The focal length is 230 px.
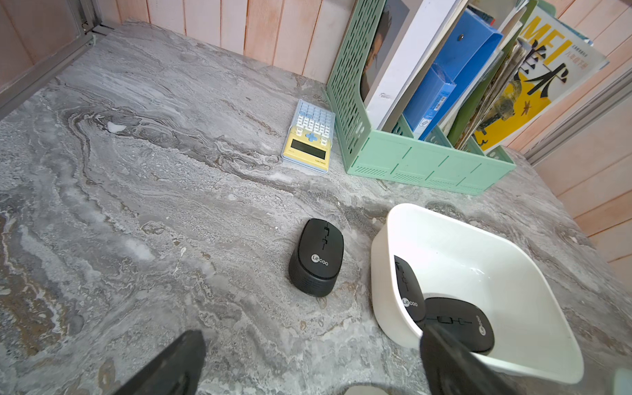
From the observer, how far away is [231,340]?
209mm

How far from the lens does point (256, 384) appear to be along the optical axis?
7.75 inches

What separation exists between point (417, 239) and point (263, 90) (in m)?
0.381

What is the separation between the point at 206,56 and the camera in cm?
46.7

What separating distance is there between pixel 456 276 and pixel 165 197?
1.329ft

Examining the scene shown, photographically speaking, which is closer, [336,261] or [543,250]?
[336,261]

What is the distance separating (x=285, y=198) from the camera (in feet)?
1.070

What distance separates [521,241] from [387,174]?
0.299m

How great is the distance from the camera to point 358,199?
1.216ft

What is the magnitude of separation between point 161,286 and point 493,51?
46.5 centimetres

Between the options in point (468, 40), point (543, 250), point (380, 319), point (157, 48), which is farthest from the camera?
point (543, 250)

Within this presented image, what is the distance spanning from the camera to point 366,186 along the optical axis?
0.396 metres

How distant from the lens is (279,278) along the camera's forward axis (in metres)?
0.257

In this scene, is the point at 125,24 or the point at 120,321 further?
the point at 125,24

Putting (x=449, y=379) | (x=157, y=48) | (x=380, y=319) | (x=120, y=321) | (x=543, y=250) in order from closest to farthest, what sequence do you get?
(x=449, y=379) → (x=120, y=321) → (x=380, y=319) → (x=157, y=48) → (x=543, y=250)

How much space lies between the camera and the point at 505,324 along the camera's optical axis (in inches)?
12.69

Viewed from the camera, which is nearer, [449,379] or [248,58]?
[449,379]

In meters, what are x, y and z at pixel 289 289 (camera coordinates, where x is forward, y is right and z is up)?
(0.254, -0.030, -0.097)

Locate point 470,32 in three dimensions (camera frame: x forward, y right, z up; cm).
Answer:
(30.9, 19.9, 19.8)

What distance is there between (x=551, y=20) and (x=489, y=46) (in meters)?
0.200

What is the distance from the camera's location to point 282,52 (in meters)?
0.518

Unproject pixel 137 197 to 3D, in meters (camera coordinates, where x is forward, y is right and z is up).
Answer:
(0.258, -0.203, -0.001)

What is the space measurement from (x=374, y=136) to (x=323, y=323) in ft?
0.812
